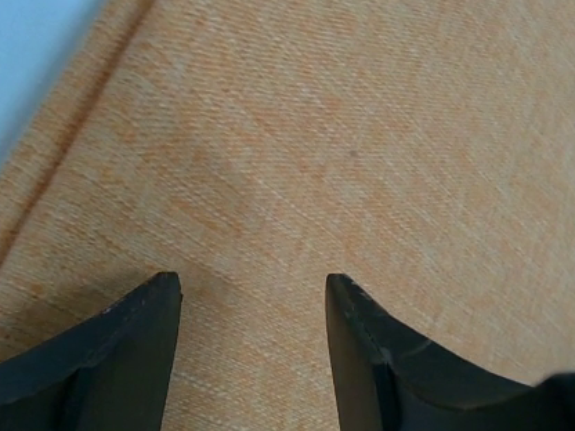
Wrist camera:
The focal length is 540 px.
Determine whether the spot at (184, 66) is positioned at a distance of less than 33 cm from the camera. Yes
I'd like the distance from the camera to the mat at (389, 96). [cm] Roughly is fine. 20
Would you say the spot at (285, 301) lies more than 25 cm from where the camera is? No
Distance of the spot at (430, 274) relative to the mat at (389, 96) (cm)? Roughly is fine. 7
